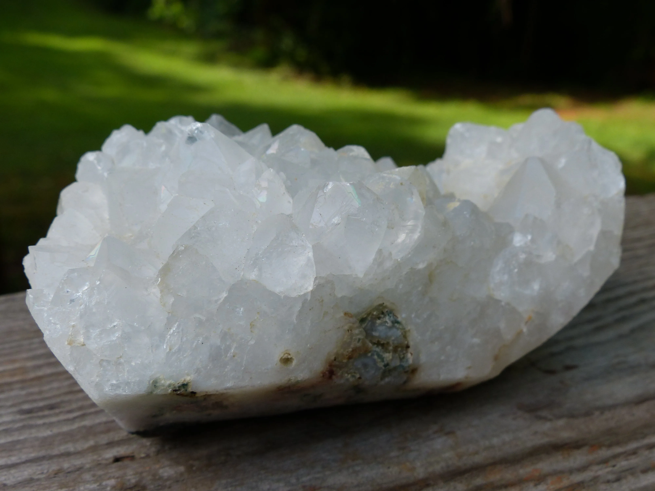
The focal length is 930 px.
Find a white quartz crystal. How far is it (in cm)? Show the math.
Location: (318, 265)
Opposite edges: (29, 297), (620, 228)
Size in pixels = √((620 − 29)² + (297 − 228)²) = 595 px
Actual size ≈ 10.5 cm
Depth = focal length × actual size / size in pixels = 930 × 10.5 / 595 = 16.4 cm
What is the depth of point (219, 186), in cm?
16.3
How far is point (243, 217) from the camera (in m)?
0.16
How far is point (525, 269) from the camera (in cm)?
17.5
